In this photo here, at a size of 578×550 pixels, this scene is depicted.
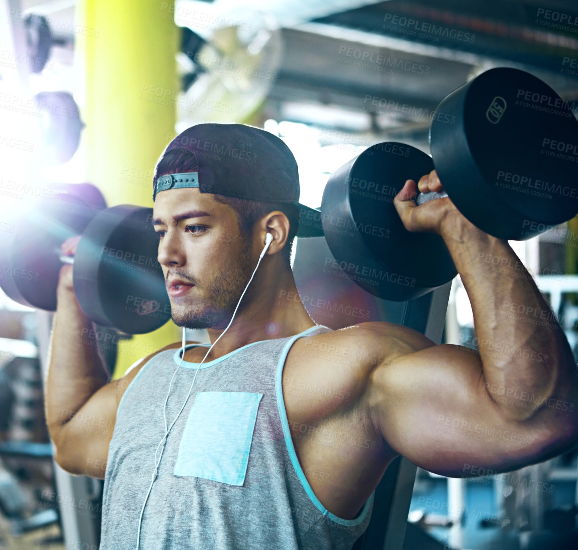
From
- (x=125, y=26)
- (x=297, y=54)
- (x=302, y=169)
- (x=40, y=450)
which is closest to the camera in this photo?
(x=302, y=169)

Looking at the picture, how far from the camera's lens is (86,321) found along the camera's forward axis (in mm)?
1390

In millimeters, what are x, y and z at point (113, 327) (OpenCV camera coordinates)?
(-422, 126, 1293)

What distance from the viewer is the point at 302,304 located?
1118 mm

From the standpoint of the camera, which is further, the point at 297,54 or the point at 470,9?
the point at 297,54

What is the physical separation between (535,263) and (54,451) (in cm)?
386

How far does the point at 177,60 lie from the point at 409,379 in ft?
4.15

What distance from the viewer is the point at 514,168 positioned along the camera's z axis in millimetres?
709

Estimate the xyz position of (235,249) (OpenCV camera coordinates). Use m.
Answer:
(-0.11, -0.05, 1.09)

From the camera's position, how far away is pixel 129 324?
4.26 feet

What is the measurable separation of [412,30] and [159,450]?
3.13 m

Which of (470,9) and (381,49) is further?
(381,49)

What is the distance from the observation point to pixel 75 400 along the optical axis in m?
1.33

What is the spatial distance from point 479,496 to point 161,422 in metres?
3.47

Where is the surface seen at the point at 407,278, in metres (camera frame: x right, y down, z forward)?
(0.20, 0.01, 0.91)

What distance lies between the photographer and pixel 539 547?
1.83 meters

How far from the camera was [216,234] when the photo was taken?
109cm

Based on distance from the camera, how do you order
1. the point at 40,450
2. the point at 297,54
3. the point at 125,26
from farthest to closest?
1. the point at 297,54
2. the point at 40,450
3. the point at 125,26

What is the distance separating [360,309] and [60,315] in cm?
80

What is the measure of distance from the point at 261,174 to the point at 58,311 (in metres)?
0.70

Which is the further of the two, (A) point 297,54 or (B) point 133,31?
(A) point 297,54

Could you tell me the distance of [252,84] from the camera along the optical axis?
6.02 feet

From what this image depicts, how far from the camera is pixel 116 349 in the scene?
1.49 m
